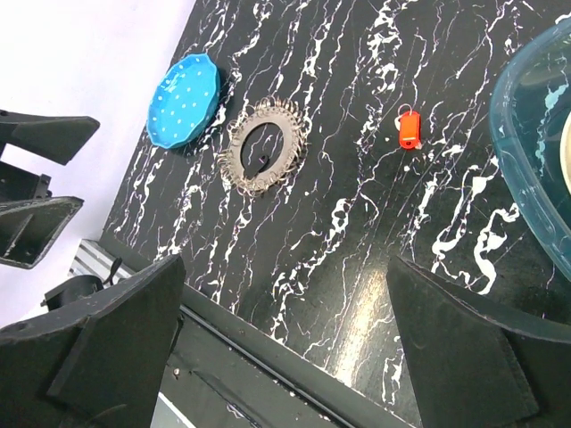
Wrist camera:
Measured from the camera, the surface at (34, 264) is 29.6 cm away.
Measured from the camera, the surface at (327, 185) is 46.4 cm away.
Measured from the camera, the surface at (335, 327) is 41.0 cm away.
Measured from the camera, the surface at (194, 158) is 63.9 cm away.
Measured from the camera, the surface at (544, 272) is 31.3 cm away.
